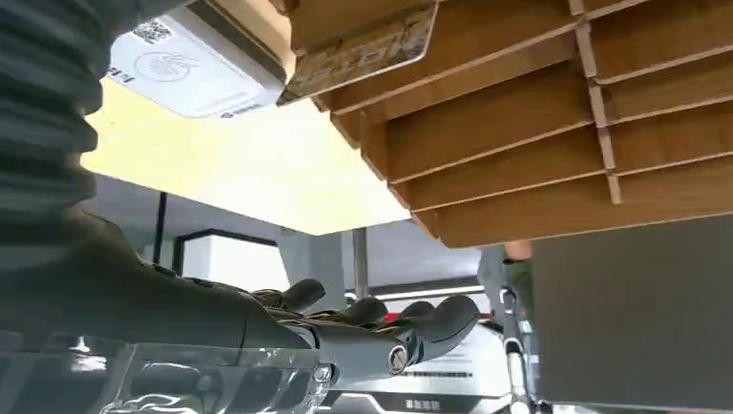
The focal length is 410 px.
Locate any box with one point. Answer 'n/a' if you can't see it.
(580, 101)
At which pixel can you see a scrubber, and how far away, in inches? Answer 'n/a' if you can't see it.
n/a
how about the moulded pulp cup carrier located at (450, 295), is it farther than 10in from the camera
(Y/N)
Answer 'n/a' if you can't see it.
n/a
